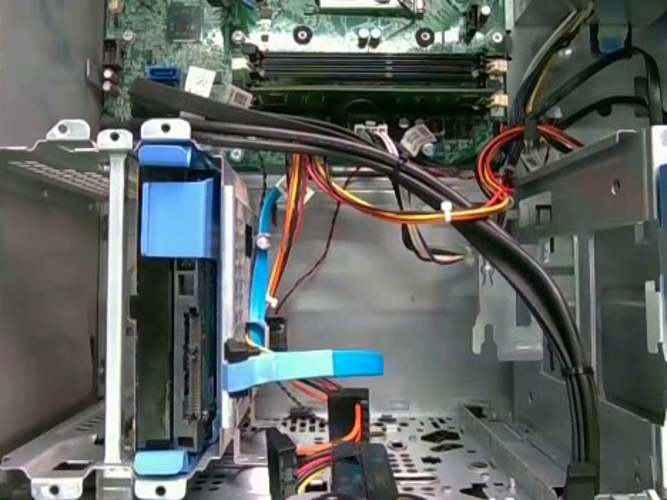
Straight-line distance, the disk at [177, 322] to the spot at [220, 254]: 1.1 inches.
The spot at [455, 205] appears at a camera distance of 10.2 inches.
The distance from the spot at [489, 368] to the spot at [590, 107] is 6.8 inches.
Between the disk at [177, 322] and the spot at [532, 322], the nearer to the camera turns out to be the disk at [177, 322].
